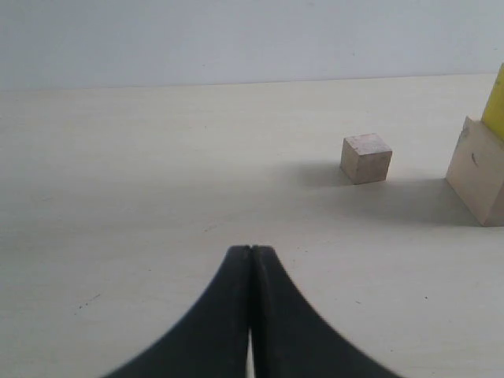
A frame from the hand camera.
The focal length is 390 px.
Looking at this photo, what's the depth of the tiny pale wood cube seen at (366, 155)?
41.6 centimetres

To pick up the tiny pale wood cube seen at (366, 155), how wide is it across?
5.4 centimetres

